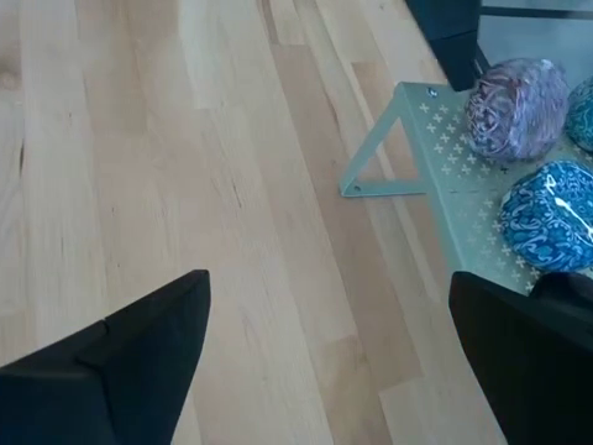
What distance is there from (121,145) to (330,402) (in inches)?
10.82

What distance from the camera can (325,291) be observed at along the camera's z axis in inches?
13.67

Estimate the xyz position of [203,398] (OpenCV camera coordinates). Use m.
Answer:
(-0.067, 0.127, 0.288)

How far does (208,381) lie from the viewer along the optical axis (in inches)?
11.56

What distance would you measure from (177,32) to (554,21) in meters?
2.548

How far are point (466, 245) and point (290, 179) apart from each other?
18.5 cm

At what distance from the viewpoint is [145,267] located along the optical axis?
312 millimetres

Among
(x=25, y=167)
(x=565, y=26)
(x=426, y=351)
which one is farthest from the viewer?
(x=565, y=26)

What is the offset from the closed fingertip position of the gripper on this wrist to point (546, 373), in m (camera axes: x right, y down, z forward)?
(0.034, 0.009, -0.038)

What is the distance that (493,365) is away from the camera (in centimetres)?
8.7

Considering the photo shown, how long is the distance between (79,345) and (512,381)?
8.2 cm

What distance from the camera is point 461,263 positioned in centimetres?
23.4

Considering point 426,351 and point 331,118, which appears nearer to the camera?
point 426,351

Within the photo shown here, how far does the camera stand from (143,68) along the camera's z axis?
381mm

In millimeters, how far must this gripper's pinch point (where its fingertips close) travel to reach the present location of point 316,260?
248

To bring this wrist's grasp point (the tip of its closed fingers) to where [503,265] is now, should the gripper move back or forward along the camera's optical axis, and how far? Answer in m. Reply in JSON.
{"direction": "forward", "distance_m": 0.132}

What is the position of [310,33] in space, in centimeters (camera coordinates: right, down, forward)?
(1.7, -22.0, 46.6)

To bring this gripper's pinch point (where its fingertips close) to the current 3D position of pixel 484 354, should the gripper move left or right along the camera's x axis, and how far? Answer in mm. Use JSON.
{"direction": "right", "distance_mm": 32}

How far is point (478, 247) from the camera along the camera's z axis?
0.791 feet

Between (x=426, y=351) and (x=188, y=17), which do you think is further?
(x=188, y=17)

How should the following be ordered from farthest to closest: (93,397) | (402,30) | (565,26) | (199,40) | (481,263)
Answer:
(565,26), (402,30), (199,40), (481,263), (93,397)

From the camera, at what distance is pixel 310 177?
0.389 meters

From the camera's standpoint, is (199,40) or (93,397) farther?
(199,40)

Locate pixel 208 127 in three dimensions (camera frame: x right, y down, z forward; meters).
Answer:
(-0.083, -0.089, 0.377)

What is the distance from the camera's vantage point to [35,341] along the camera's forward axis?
0.272m

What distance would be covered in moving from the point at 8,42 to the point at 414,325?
0.441 m

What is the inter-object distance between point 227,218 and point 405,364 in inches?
7.78
